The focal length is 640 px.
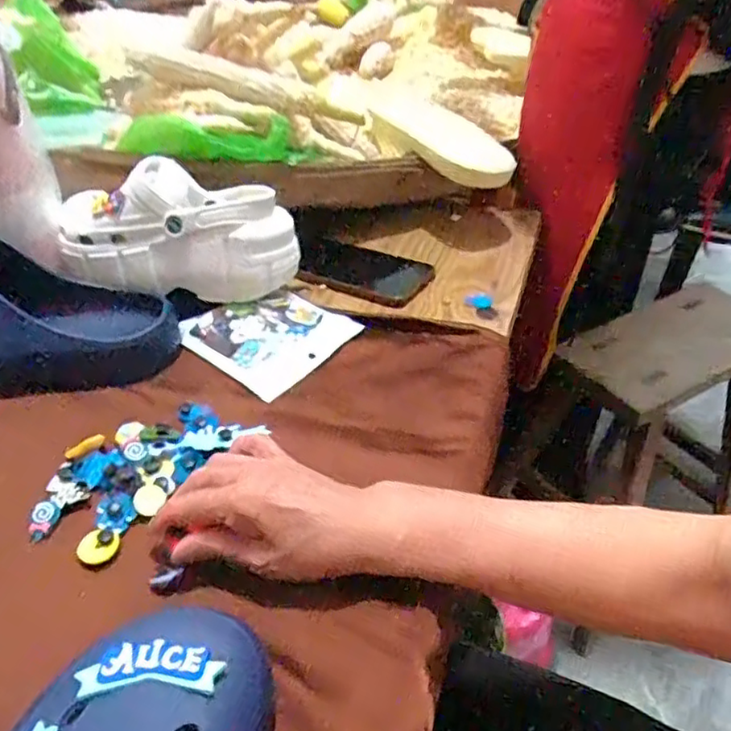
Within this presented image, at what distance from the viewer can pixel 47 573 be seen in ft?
1.533

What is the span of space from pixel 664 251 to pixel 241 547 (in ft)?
4.296

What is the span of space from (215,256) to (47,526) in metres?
0.261

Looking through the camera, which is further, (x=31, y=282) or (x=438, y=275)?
(x=438, y=275)

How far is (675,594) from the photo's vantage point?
0.343 m

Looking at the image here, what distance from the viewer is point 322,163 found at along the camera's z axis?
2.246 ft

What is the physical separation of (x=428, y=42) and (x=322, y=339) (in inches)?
31.03

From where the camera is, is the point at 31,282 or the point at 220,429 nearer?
the point at 220,429

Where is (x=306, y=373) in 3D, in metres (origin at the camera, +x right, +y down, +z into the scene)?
(-0.049, 0.007, 0.535)

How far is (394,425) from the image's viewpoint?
0.486m

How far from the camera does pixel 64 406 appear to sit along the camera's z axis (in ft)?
1.714

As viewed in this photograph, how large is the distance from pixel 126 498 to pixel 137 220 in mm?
269

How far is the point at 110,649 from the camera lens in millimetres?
289

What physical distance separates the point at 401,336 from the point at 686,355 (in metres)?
0.503

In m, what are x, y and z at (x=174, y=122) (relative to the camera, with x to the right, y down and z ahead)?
(-0.180, -0.229, 0.603)

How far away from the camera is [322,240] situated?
70.1cm

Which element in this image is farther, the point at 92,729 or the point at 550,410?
the point at 550,410

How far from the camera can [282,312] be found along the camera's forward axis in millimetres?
580

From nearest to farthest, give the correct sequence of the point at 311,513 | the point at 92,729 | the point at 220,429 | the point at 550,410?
the point at 92,729 → the point at 311,513 → the point at 220,429 → the point at 550,410

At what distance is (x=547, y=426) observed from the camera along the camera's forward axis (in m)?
0.909

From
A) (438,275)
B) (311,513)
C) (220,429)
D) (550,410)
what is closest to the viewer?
(311,513)

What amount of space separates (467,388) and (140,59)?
470 mm

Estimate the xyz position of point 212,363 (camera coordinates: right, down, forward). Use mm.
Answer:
(-132, -2, 554)
